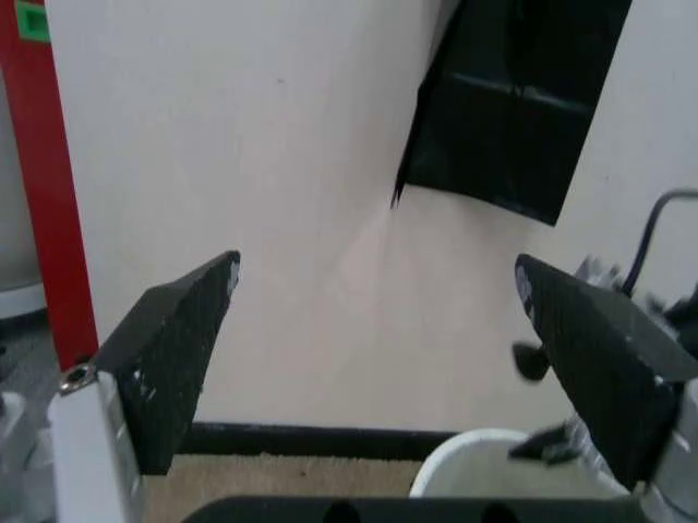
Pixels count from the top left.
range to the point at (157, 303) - 0.091 m
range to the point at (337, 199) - 0.525 m
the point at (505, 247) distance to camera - 0.573 m
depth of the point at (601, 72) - 0.424 m
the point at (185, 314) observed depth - 0.093 m
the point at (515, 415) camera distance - 0.688 m
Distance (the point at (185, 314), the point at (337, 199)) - 0.440 m
